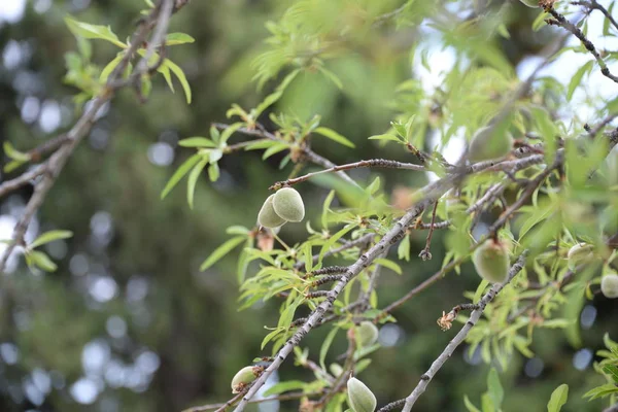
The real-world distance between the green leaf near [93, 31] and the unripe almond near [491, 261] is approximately 35.7 cm.
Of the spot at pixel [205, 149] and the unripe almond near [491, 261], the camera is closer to the unripe almond near [491, 261].
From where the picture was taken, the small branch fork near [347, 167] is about 70.4 cm away.
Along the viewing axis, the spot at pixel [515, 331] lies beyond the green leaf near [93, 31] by 27.1 cm.
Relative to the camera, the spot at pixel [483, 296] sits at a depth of 74.5 cm.
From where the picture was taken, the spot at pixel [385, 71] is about 49.4 cm away.
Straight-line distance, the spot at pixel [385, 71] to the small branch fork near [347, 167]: 21.4 cm.
